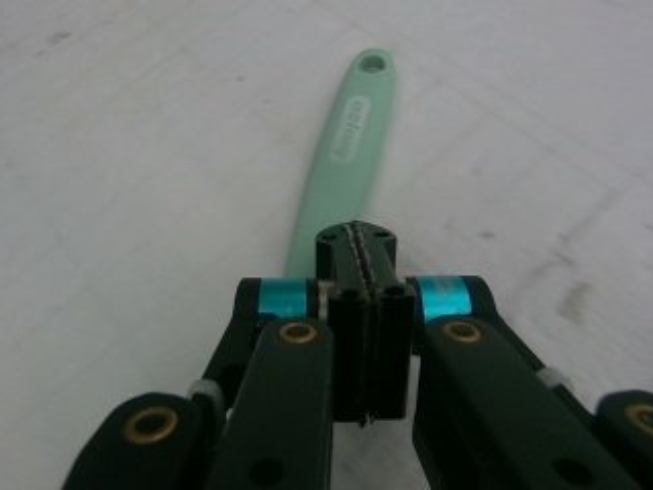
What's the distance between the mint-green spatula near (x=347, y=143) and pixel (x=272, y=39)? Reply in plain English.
Estimated: 2.2 inches.
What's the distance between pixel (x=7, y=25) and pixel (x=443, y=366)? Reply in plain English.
Estimated: 8.4 inches.
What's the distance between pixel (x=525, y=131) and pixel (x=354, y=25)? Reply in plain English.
Estimated: 2.6 inches.
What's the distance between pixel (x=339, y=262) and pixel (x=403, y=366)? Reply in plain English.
Estimated: 0.9 inches.
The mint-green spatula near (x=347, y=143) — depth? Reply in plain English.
4.9 inches or so.
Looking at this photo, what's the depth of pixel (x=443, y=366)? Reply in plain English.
I'd say 2.5 inches.
